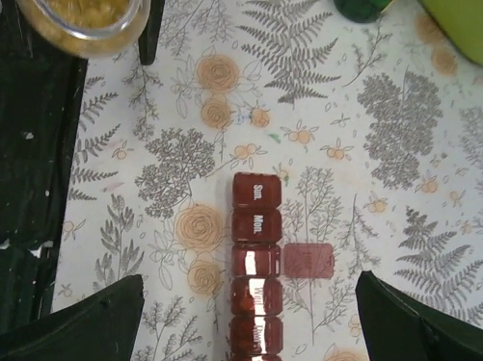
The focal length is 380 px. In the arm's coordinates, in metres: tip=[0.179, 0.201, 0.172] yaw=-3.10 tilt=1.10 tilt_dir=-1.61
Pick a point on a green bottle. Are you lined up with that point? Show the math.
Green bottle: at (362, 14)
Going straight down, the gripper lands at: (220, 303)
Offset right in the image ≈ 0.133 m
Offset up in the image ≈ 0.284 m
Image right, in the arm's axes = (cos(yaw), sin(yaw)) = (cos(-3.10), sin(-3.10)) = (-0.999, -0.042)
Image up, in the arm's axes = (-sin(yaw), cos(yaw)) = (0.042, -0.999)
Move = offset right · image right + offset up · image up = 0.133 · (-0.999, -0.042) + 0.284 · (0.042, -0.999) = (-0.121, -0.289) m
New position = tip + move = (0.179, 0.201) + (-0.121, -0.289) = (0.058, -0.088) m
Distance to move = √((-0.121)² + (-0.289)²) = 0.313 m
Lined up (within 0.02 m)? 0.313 ≥ 0.02, so no
